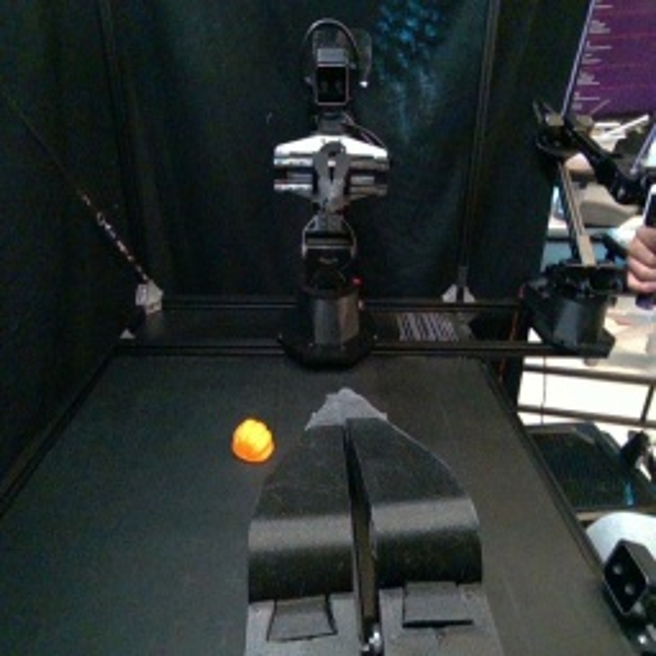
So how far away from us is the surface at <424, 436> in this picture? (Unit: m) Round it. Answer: 0.68 metres
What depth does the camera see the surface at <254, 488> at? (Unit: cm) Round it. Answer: 59 centimetres
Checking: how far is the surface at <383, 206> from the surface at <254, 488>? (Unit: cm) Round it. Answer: 67 centimetres
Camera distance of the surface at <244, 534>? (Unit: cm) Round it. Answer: 53 centimetres
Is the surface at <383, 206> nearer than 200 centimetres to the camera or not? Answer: yep
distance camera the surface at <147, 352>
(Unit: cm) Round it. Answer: 90 centimetres
